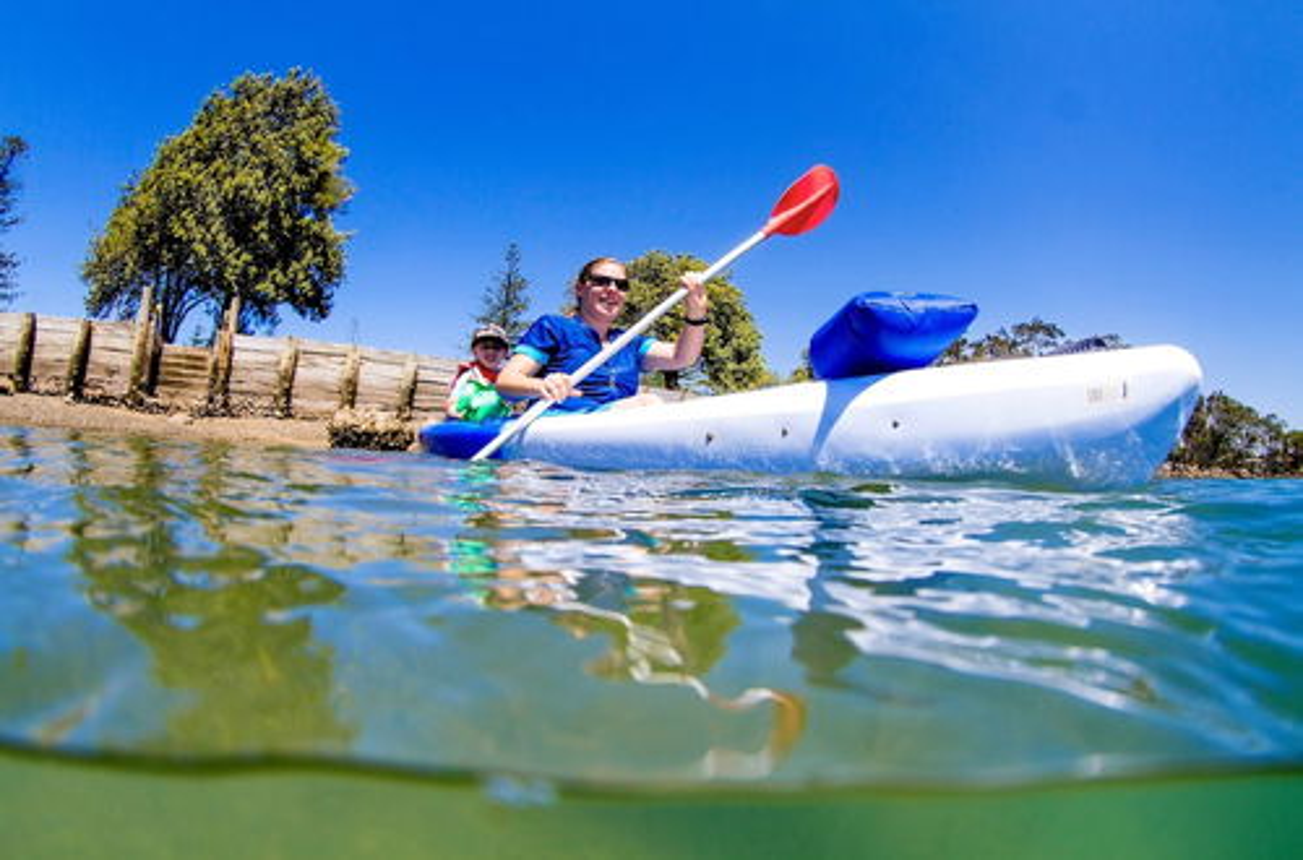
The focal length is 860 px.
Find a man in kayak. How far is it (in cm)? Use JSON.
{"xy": [590, 337], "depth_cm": 354.5}
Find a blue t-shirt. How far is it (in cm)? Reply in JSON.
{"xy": [577, 350], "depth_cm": 350.5}
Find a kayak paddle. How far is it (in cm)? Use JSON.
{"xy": [780, 220], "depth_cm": 346.3}
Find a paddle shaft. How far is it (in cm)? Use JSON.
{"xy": [618, 345], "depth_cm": 333.7}
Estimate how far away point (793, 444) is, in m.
2.789
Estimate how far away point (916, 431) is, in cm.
260.7
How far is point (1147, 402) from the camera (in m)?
2.357
